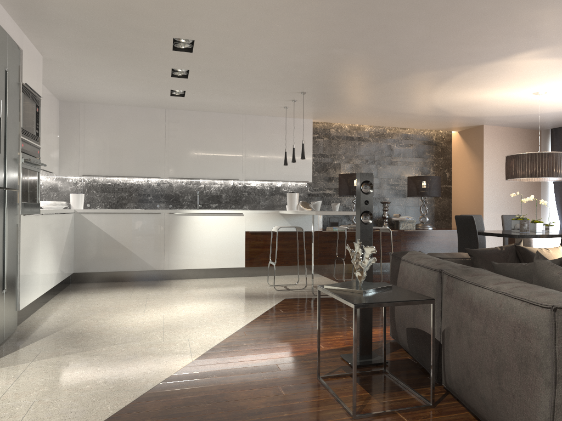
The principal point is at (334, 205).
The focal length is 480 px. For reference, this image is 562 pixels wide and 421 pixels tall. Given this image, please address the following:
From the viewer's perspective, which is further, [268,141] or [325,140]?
[325,140]

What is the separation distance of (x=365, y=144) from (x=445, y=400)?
6.40 meters

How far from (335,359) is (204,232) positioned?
166 inches

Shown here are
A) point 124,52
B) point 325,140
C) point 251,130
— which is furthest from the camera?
point 325,140

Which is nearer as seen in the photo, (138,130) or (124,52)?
(124,52)

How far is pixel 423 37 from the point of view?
4.13 metres

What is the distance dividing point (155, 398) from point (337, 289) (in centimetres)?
114

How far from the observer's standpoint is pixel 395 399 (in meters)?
2.60

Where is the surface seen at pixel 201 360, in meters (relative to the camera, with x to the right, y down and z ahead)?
(-0.89, 1.04, 3.23)

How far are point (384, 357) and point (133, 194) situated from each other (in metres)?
5.55

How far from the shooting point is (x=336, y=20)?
376 centimetres

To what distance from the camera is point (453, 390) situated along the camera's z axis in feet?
8.38

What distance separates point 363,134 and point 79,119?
4.47m

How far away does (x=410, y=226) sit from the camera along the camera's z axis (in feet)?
27.5

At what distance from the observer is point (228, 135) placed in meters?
7.47

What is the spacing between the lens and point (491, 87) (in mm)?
5783

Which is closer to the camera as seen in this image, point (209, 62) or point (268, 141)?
point (209, 62)

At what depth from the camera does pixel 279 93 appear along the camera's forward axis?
6160mm

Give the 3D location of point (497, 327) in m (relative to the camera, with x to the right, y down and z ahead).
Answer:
(0.70, 0.52, 2.07)

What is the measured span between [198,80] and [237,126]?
1.97 m

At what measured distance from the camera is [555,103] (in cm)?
664

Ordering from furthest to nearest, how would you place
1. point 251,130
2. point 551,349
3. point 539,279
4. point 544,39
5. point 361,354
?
point 251,130 > point 544,39 > point 361,354 > point 539,279 > point 551,349

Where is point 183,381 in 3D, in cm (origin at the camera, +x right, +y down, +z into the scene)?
(-89, 104, 284)
